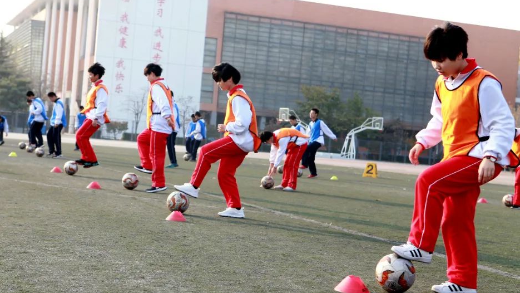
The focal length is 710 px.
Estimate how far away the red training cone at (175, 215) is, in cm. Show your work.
Edge pixels: (165, 218), (186, 219)
Physical span ≈ 22.4 cm
Apparent span = √((186 - 165)² + (219 - 218)²) = 21 px
Distance from the camera = focal length × physical span / apparent span = 710 × 22.4 / 21 = 757.3 cm
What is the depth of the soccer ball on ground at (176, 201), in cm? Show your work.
Edge pixels: (166, 202), (189, 202)
Physical span ≈ 26.7 cm
Apparent span = 189 - 166 = 23 px
Distance from the camera = focal length × physical span / apparent span = 710 × 26.7 / 23 = 824.2 cm
